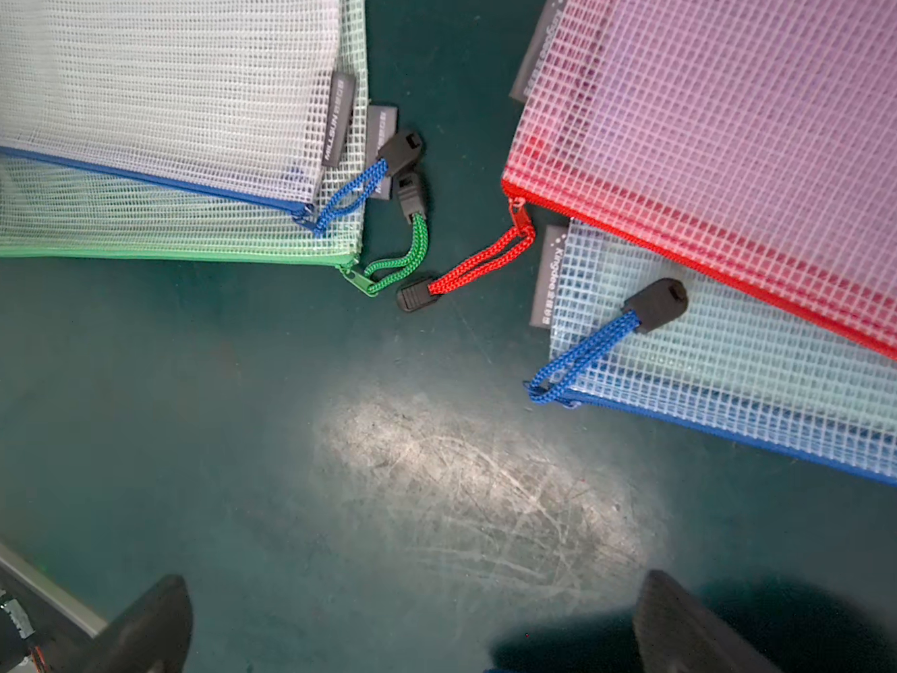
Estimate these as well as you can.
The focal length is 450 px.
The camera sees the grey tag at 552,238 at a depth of 6.4 in.
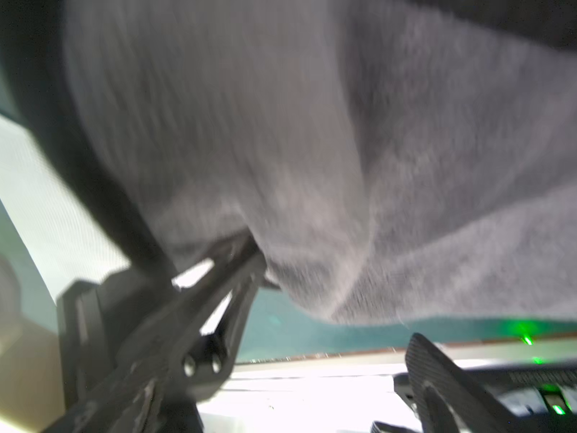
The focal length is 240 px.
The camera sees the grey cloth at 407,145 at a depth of 3.9 in.
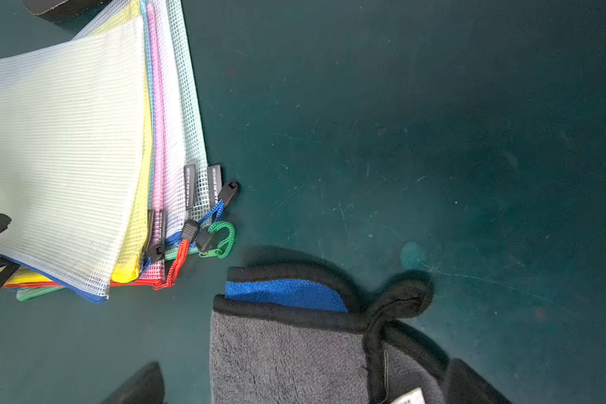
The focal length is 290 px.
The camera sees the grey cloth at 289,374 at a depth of 8.1 in.
